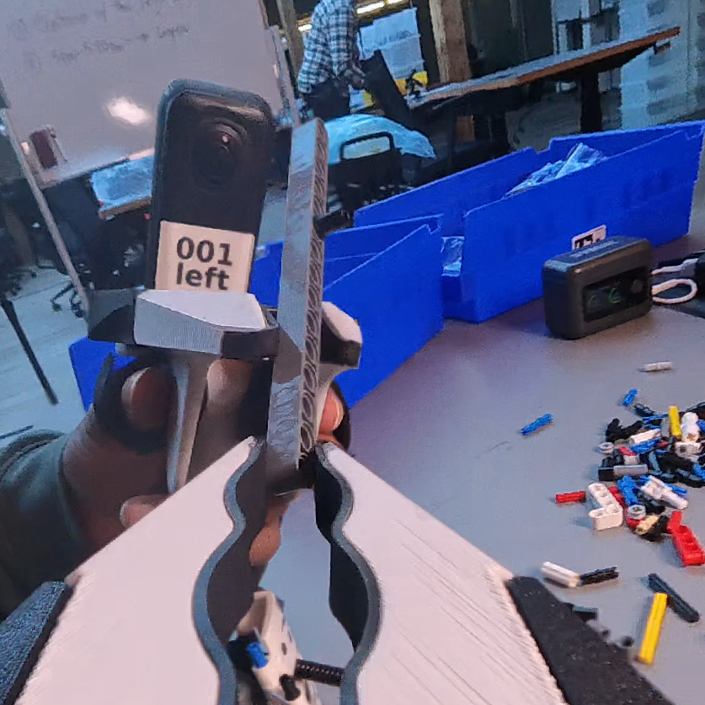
pixel x=184, y=374 further than 0.3 m from cam
Yes or no?
Answer: no
Relative to the camera, is pixel x=194, y=77 nearer than pixel x=97, y=295? Yes or no?
Answer: no
How far from the camera would you say pixel x=308, y=64 is?
Answer: 4.42 m
Please determine how far apart pixel x=308, y=64 and pixel x=97, y=295 are.
Answer: 4.48 m
